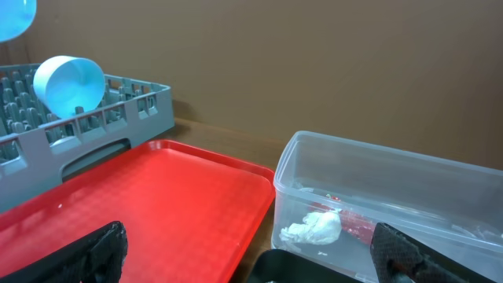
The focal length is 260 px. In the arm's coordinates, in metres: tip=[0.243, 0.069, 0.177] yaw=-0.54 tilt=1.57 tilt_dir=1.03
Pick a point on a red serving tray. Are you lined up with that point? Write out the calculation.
Red serving tray: at (187, 196)
Spot straight below the gripper: below the image
Gap right in the image ≈ -0.082 m
Gap up in the image ≈ 0.257 m
Image right, in the arm's axes = (cos(yaw), sin(yaw)) = (cos(-0.54), sin(-0.54)) = (0.858, -0.514)
Image up, in the arm's axes = (-sin(yaw), cos(yaw)) = (0.514, 0.858)
Move = gap right · image right + gap up · image up = -0.082 · (0.858, -0.514) + 0.257 · (0.514, 0.858) = (0.062, 0.263) m
Goal = tip + move = (0.243, 0.069) + (0.062, 0.263) = (0.305, 0.332) m
Distance to move = √(0.062² + 0.263²) = 0.270 m
Lined up (within 0.02 m)? 0.270 ≥ 0.02, so no
